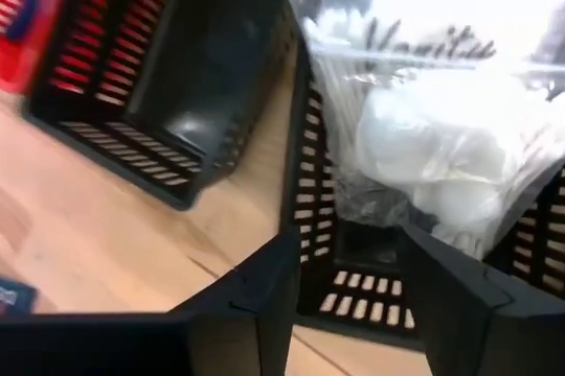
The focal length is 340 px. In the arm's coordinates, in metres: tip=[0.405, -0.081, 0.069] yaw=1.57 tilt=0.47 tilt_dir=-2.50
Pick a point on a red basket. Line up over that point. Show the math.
Red basket: at (15, 53)
Spot straight below the gripper: (385, 225)
Gap right in the picture: about -0.245 m
Gap up in the picture: about 0.111 m
Picture right, in the arm's axes = (cos(yaw), sin(yaw)) = (cos(1.57), sin(1.57)) = (0.001, 1.000)
Picture up, in the arm's axes = (-sin(yaw), cos(yaw)) = (-1.000, 0.001)
Move = gap right * picture right + gap up * picture up = -0.245 * (0.001, 1.000) + 0.111 * (-1.000, 0.001) = (-0.111, -0.245) m
Target = tip + move = (0.405, -0.081) + (-0.111, -0.245) = (0.294, -0.326) m
Distance to move = sqrt((-0.111)^2 + (-0.245)^2) = 0.269 m
Lined up to begin with (within 0.02 m)? 0.269 >= 0.02, so no
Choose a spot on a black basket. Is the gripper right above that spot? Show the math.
Black basket: at (161, 68)
Spot straight below the gripper: (385, 225)
Gap right in the picture: about -0.140 m
Gap up in the picture: about 0.096 m
Picture right, in the arm's axes = (cos(yaw), sin(yaw)) = (cos(1.57), sin(1.57)) = (0.001, 1.000)
Picture up, in the arm's axes = (-sin(yaw), cos(yaw)) = (-1.000, 0.001)
Move = gap right * picture right + gap up * picture up = -0.140 * (0.001, 1.000) + 0.096 * (-1.000, 0.001) = (-0.096, -0.140) m
Target = tip + move = (0.405, -0.081) + (-0.096, -0.140) = (0.309, -0.221) m
Distance to move = sqrt((-0.096)^2 + (-0.140)^2) = 0.170 m
Lined up (within 0.02 m)? 0.170 >= 0.02, so no
